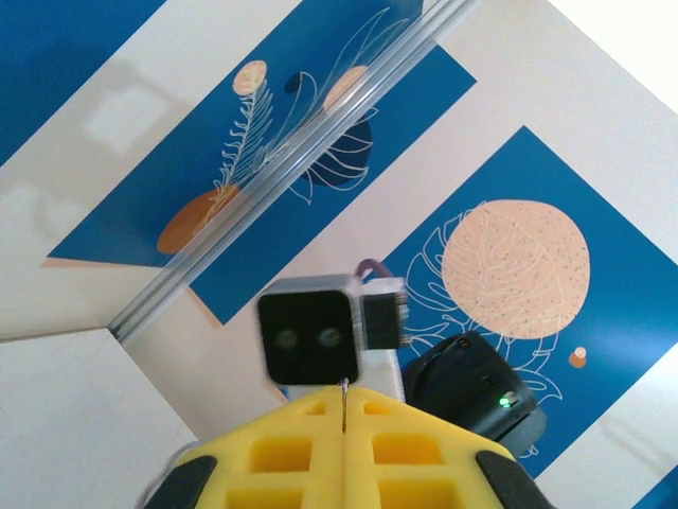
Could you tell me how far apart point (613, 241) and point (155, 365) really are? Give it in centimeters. Just about 81.6 cm.
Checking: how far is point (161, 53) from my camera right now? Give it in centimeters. I'd estimate 38.0 cm.
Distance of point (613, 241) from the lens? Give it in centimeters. It's about 68.0 cm away.
